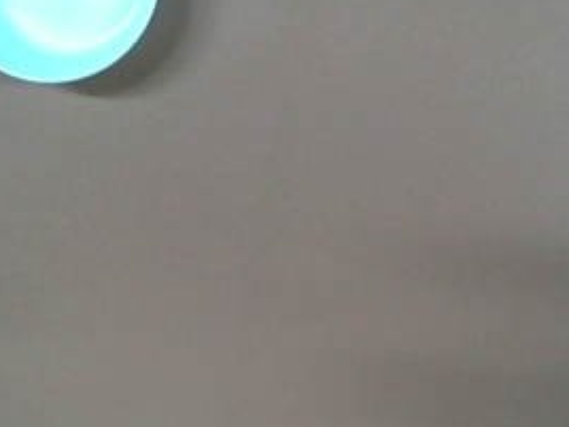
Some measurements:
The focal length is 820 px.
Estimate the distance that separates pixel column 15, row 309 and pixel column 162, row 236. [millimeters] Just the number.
103

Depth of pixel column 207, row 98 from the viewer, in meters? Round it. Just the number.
0.48

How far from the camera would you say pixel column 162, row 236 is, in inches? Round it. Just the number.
20

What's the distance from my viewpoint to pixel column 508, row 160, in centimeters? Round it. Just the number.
48

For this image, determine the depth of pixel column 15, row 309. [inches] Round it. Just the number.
20

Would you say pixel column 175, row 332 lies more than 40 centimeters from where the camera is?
Yes.

